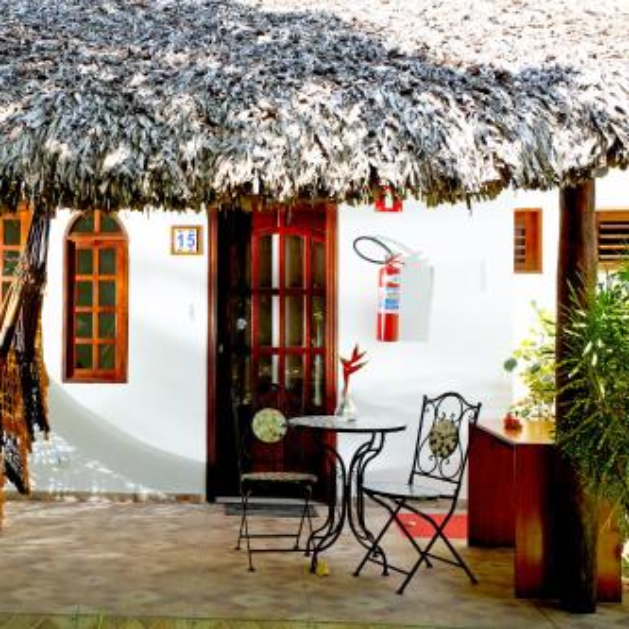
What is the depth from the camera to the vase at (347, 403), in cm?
509.8
